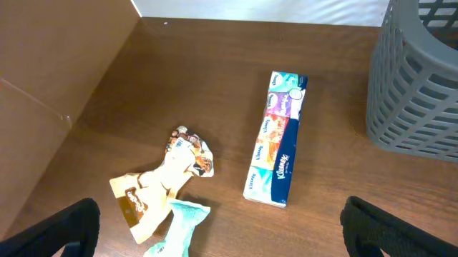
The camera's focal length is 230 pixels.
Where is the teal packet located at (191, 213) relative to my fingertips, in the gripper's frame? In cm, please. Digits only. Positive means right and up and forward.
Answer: (-7.1, -25.6, 24.6)
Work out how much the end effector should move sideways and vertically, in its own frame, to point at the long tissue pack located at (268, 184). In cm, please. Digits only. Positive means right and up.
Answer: (6.5, -18.7)
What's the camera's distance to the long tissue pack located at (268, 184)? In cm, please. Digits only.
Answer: 39.5
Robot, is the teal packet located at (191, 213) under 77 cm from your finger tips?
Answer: yes
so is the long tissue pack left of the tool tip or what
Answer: no
